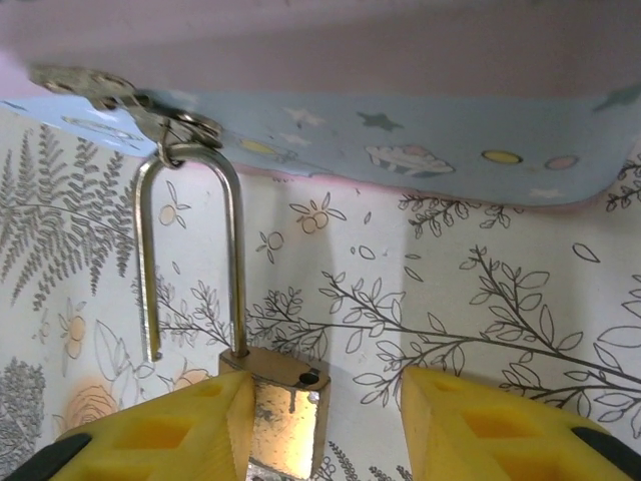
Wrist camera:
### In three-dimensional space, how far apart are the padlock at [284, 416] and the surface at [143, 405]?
1.3 in

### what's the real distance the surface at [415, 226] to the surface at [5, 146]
9.8 in

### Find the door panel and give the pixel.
This photo doesn't show any door panel.

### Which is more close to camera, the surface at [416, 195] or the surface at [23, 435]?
the surface at [416, 195]

